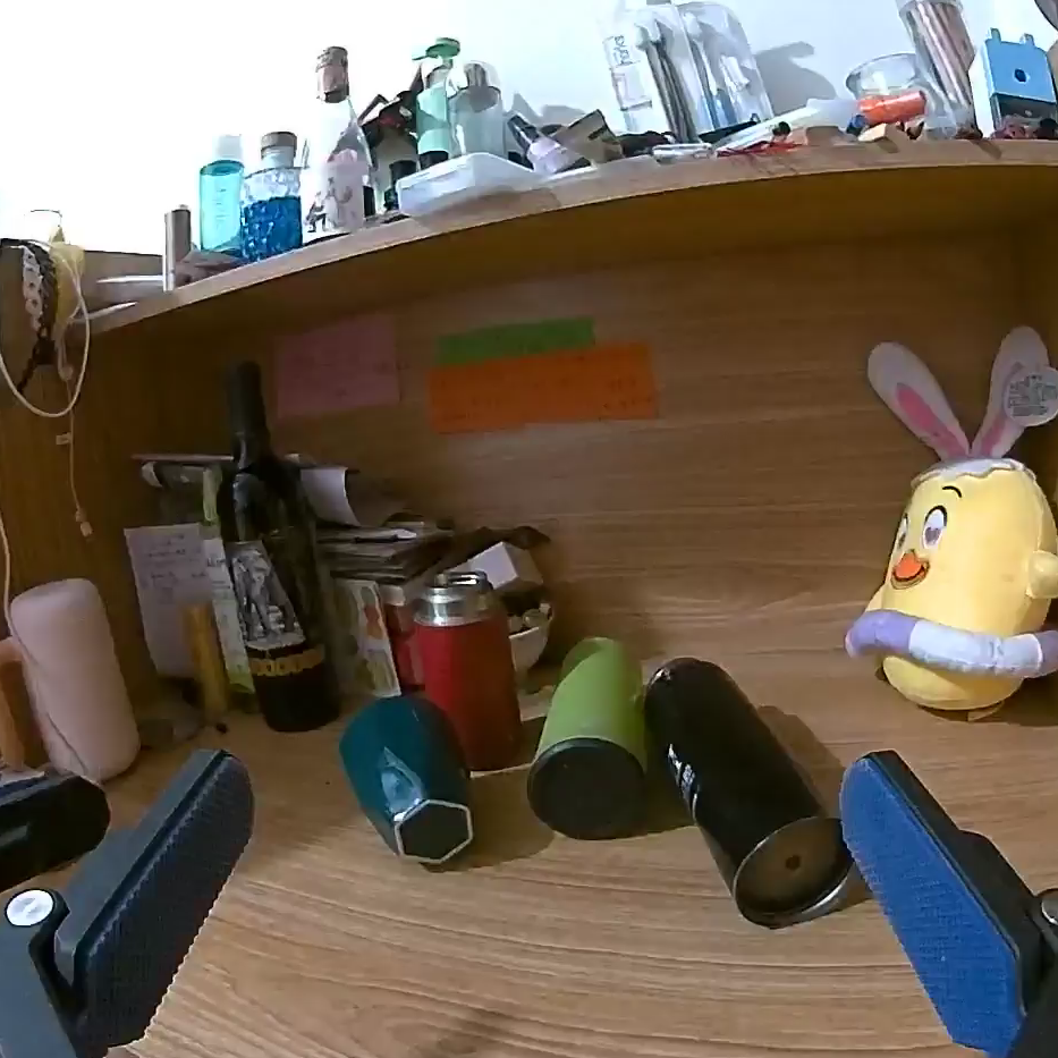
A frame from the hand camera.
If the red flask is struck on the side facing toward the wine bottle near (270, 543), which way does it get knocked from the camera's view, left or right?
Right.

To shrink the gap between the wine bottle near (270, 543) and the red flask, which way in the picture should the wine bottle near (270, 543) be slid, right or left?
Right.

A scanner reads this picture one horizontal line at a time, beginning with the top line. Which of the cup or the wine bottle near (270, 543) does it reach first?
The wine bottle.

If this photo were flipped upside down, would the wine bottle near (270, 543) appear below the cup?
Yes.

